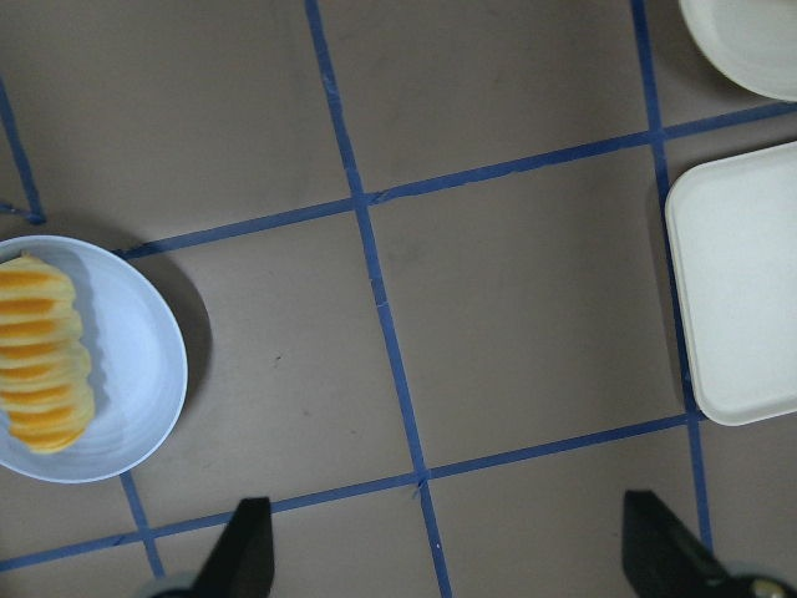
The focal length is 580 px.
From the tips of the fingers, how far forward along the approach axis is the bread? About 270 mm, forward only.
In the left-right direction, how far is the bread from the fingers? Maybe 279 mm to the left.
